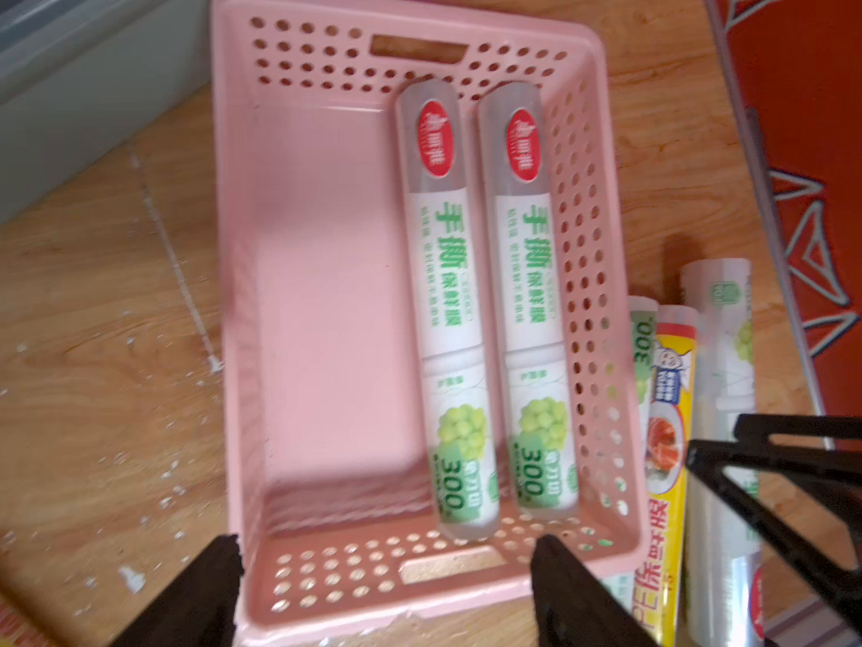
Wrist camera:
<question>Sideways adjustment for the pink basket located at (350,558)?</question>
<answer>Left by 2.0 cm.</answer>
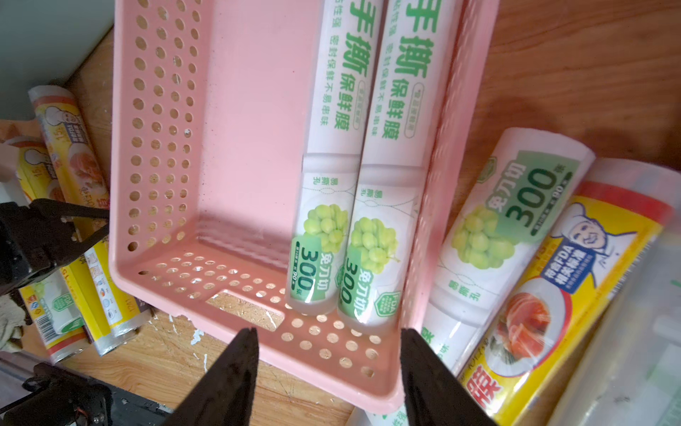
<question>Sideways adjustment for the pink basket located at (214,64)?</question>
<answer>Left by 12.8 cm.</answer>
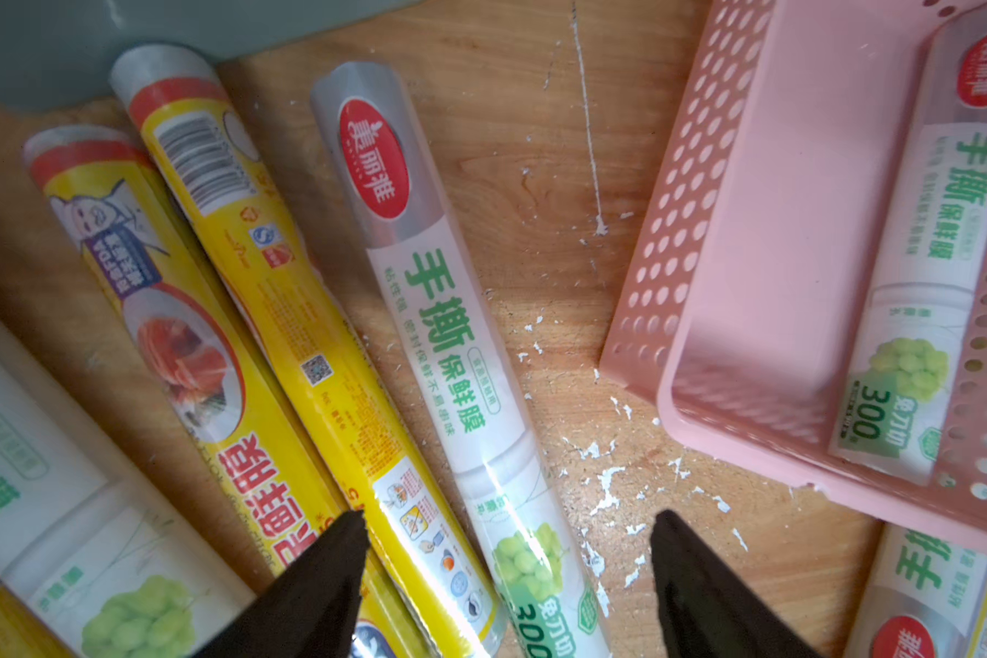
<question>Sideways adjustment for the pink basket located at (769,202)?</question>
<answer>Right by 18.4 cm.</answer>
